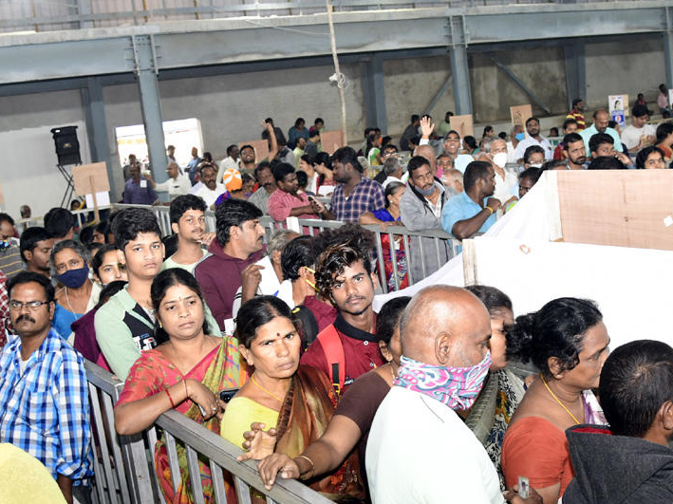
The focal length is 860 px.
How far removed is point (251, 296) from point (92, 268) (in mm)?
1185

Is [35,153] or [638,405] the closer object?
[638,405]

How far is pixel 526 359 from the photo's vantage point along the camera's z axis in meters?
2.98

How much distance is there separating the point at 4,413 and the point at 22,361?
28 cm

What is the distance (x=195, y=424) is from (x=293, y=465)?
0.54 metres

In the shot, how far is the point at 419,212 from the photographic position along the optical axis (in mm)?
7105

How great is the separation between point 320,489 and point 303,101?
18.2m

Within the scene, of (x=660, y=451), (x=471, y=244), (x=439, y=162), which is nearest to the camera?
(x=660, y=451)

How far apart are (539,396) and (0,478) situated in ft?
5.73

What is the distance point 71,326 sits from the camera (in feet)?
14.3

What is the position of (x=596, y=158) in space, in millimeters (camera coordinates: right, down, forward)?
(2377, -851, 7987)

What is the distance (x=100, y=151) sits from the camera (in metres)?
17.2

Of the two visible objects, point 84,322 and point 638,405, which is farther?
point 84,322

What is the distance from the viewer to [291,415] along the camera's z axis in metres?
2.66

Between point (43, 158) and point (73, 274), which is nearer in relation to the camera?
point (73, 274)

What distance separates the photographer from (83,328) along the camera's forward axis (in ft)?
13.7

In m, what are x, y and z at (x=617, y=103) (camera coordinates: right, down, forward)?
(5.79, -3.03, 18.11)

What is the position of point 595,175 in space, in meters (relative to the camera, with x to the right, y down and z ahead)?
(1.54, -0.45, 5.17)

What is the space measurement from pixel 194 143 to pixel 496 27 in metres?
6.84

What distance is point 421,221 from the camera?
7073 millimetres

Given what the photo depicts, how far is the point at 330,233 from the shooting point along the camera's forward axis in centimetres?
404

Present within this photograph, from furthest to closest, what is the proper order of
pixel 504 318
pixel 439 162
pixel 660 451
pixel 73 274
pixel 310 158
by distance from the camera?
pixel 310 158, pixel 439 162, pixel 73 274, pixel 504 318, pixel 660 451

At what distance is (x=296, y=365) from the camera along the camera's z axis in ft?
9.16
